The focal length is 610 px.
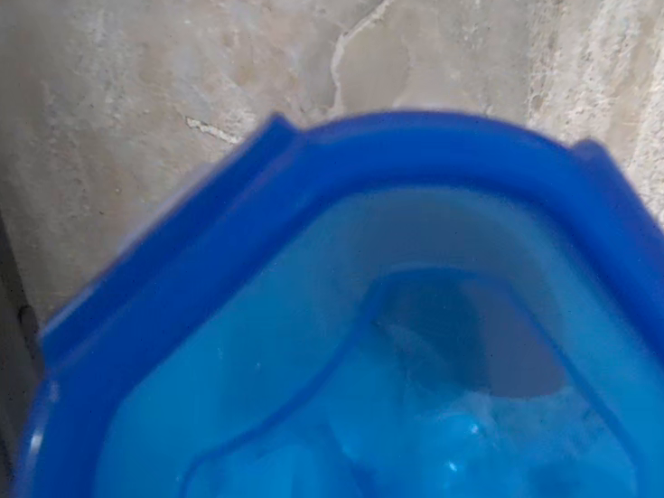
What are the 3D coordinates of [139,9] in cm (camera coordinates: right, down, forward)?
(-6.0, -7.2, 20.8)

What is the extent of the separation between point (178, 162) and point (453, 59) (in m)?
0.098

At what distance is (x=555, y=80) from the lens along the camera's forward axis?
202 mm

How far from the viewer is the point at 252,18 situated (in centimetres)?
20.6

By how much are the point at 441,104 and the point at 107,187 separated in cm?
11.4

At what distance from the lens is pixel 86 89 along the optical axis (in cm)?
21.2

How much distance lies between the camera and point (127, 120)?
213 mm

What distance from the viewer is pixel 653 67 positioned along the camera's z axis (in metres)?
0.199

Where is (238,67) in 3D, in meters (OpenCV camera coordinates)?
(-0.029, -0.056, 0.208)

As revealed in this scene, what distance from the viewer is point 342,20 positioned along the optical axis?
0.204 m

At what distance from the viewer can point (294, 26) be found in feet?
0.674

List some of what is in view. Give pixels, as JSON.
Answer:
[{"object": "blue-capped clear container", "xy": [389, 452]}]

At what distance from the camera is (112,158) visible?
214 millimetres

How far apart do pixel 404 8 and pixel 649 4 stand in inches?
3.37
